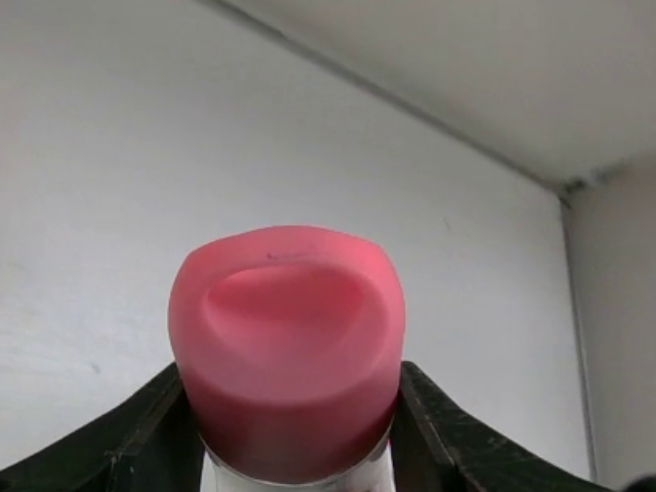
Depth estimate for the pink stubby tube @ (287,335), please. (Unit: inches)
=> 4.4
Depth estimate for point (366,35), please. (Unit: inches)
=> 25.5
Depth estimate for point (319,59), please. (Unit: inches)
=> 25.6
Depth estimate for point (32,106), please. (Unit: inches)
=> 17.1
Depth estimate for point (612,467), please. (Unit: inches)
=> 32.7
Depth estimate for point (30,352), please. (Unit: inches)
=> 15.1
